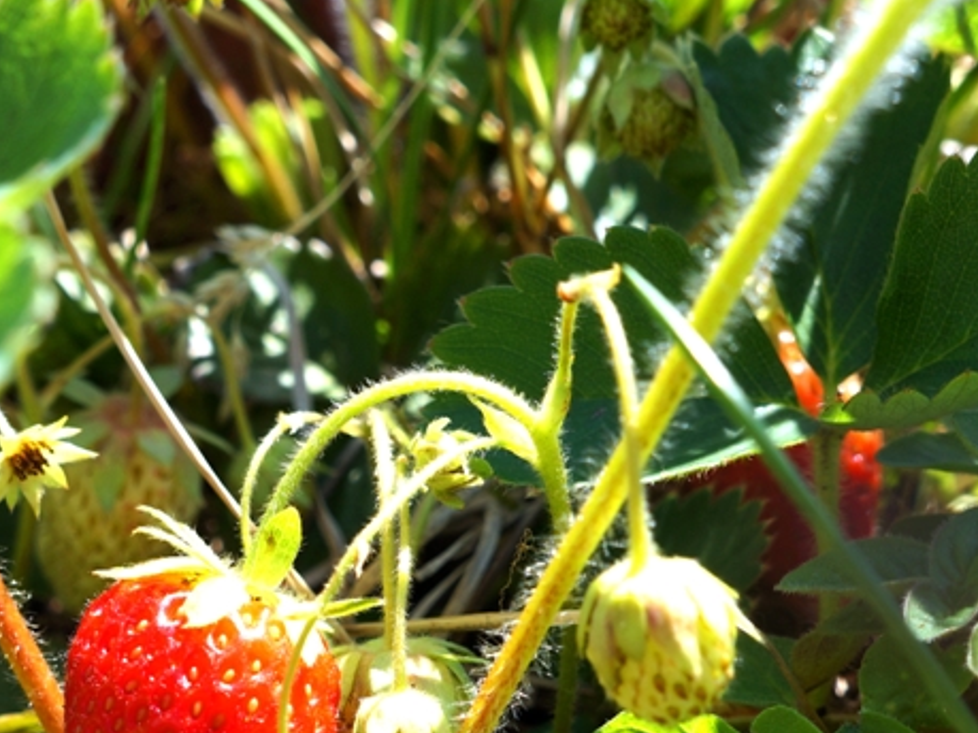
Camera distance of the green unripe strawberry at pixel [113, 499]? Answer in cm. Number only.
28.4

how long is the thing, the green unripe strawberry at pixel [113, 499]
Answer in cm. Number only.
2.4

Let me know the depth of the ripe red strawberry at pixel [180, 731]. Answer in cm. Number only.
22.2

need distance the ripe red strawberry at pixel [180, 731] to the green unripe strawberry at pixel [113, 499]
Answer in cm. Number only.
6.7

